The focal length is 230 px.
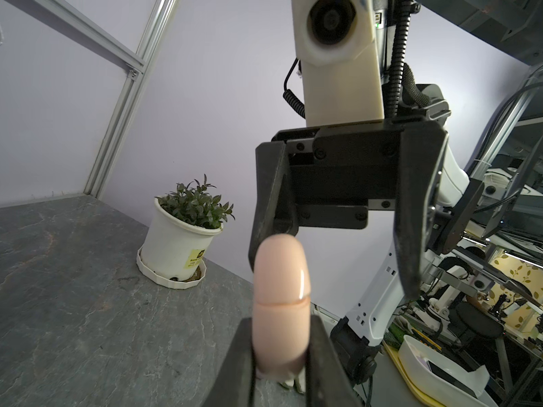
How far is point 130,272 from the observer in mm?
490

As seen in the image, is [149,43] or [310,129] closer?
[310,129]

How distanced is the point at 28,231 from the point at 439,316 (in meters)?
1.579

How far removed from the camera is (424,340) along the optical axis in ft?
2.830

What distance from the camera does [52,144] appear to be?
21.46 inches

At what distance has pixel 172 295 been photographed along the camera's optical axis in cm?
49.1

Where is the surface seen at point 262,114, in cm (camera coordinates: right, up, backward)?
(-2.5, 25.6, -70.0)

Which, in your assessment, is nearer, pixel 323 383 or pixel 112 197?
pixel 323 383

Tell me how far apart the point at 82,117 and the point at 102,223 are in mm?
258

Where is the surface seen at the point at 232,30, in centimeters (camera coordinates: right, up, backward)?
(-11.4, 47.4, -66.3)

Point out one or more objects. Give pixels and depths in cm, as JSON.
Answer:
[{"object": "worktop", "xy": [50, 282], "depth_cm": 38.1}, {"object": "shut pink case", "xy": [279, 275], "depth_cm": 7.6}]

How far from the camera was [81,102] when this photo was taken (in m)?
0.564

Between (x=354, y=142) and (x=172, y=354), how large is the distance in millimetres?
415

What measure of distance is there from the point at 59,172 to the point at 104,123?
0.168 metres

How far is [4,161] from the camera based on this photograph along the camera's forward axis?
465 millimetres

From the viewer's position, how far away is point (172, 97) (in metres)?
0.694

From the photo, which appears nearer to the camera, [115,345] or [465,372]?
[115,345]

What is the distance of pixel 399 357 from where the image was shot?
0.713m
